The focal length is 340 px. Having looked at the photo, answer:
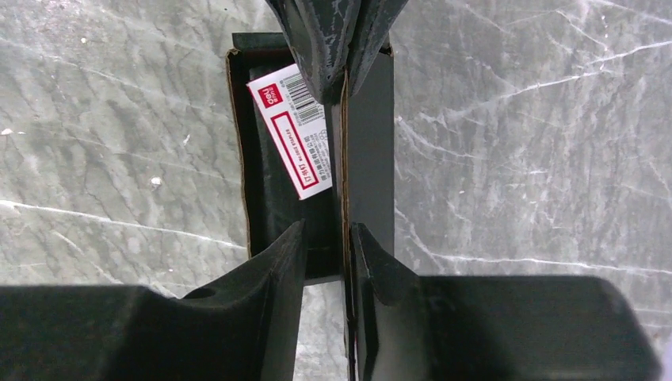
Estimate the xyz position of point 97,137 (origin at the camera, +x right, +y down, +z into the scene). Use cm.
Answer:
(-12.7, -2.7, 17.8)

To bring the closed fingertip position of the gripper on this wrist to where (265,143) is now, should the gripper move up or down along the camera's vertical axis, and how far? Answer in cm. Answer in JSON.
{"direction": "up", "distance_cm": 4.5}

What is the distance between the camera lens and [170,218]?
19.9 centimetres

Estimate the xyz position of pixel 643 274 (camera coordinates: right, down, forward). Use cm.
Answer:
(29.8, 8.4, 33.6)

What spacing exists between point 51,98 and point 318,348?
0.224 m

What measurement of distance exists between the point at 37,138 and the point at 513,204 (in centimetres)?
30.4

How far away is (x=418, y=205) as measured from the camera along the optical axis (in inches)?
9.54

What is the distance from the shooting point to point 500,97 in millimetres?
235

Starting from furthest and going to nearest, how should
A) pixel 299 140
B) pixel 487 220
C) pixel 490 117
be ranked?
1. pixel 487 220
2. pixel 490 117
3. pixel 299 140

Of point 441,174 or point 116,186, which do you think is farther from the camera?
point 441,174

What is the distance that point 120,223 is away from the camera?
0.193 meters

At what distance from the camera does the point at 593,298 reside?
1.29 inches

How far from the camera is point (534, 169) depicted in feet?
0.857

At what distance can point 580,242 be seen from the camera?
0.298 metres

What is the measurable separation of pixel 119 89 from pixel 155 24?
0.038m

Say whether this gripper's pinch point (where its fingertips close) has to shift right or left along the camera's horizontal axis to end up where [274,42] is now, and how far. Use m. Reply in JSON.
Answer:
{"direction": "left", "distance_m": 0.028}

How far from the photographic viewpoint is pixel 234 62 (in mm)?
178

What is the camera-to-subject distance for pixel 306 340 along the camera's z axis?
250 millimetres

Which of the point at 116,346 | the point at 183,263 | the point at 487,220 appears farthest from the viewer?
the point at 487,220

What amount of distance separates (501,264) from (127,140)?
0.278m

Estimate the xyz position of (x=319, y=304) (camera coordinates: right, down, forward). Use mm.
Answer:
(-16, 82, 244)

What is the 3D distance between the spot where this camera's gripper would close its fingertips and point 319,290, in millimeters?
105

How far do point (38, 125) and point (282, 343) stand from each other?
0.170m

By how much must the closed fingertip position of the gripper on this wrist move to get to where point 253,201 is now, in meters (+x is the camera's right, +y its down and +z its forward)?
(-0.048, -0.011, 0.059)

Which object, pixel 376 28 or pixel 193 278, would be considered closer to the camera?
pixel 376 28

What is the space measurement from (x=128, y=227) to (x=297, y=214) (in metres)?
0.096
